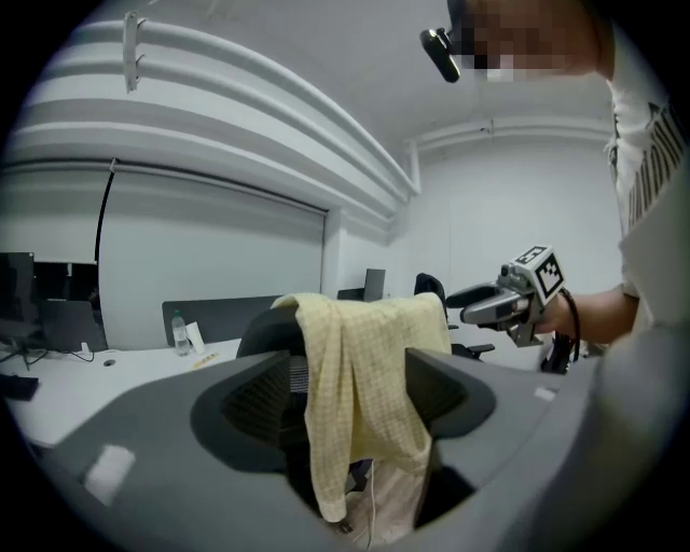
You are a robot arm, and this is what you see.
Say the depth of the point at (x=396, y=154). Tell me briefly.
The point at (x=396, y=154) sits 2.0 metres from the camera.
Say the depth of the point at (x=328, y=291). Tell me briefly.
The point at (x=328, y=291) sits 1.5 metres from the camera.
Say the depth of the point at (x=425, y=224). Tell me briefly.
The point at (x=425, y=224) sits 1.9 metres from the camera.
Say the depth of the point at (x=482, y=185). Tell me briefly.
The point at (x=482, y=185) sits 1.4 metres from the camera.
